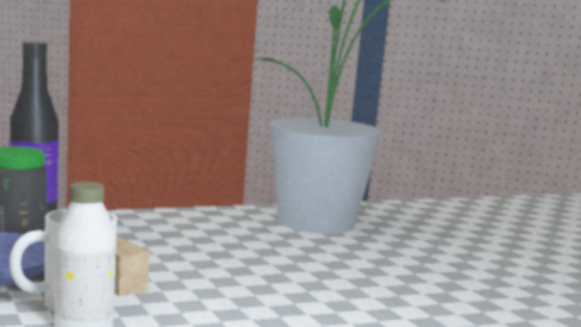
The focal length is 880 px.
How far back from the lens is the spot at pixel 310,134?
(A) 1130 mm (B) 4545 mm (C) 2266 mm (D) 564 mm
A
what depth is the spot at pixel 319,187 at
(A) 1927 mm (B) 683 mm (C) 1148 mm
C
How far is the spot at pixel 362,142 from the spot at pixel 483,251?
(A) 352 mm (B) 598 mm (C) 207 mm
C
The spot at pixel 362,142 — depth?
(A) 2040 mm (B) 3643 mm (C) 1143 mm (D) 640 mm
C
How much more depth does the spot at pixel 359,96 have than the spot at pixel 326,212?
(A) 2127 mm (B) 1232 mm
B
